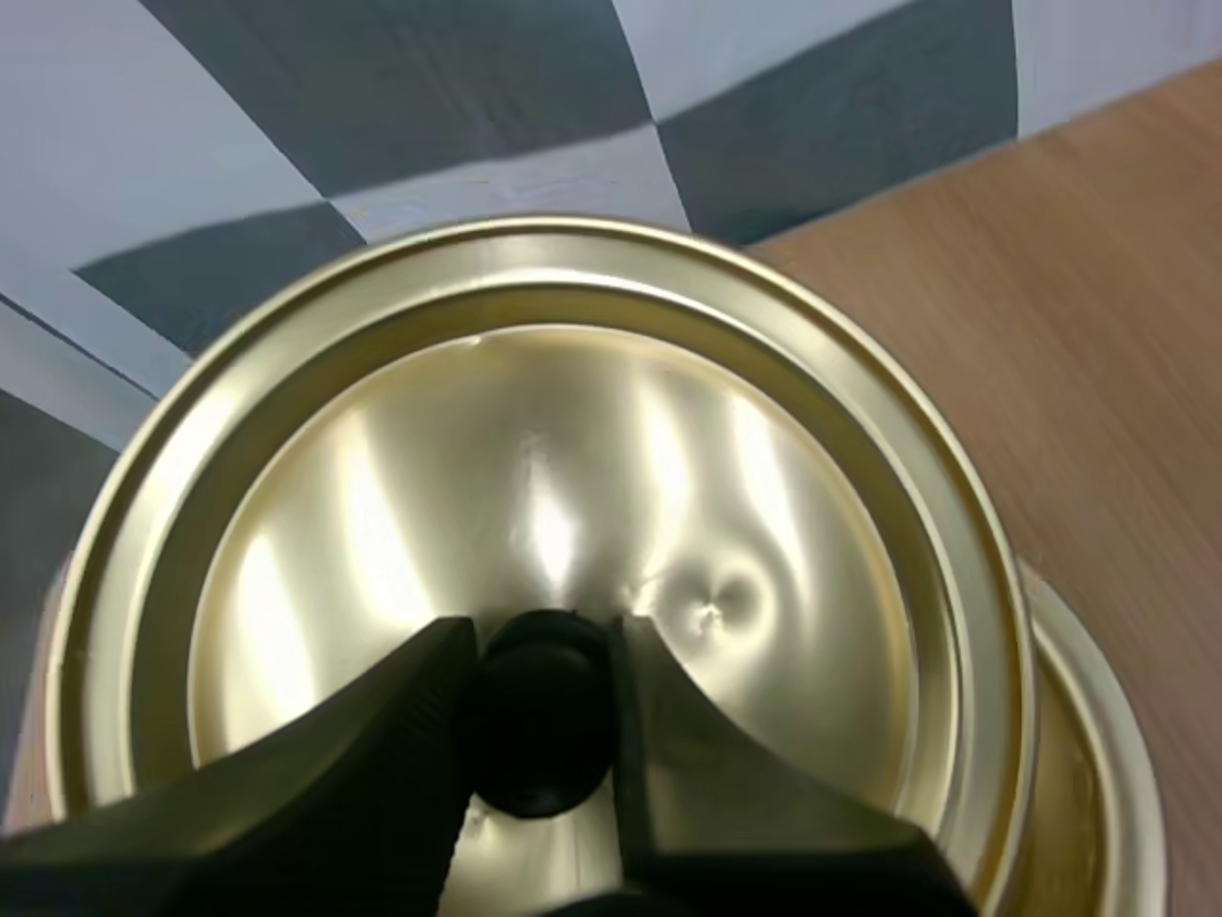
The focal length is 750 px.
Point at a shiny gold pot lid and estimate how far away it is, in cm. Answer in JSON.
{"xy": [499, 419], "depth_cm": 15.1}
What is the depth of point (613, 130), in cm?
32.5
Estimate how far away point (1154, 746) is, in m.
0.24
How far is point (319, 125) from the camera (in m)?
0.31
